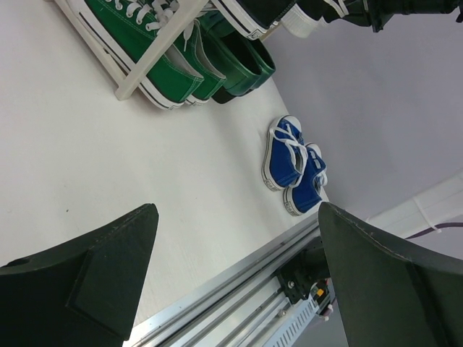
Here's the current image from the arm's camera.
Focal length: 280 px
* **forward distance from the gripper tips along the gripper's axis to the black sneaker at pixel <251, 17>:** 283 mm
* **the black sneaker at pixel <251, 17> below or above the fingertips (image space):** Above
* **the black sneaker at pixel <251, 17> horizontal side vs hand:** Right
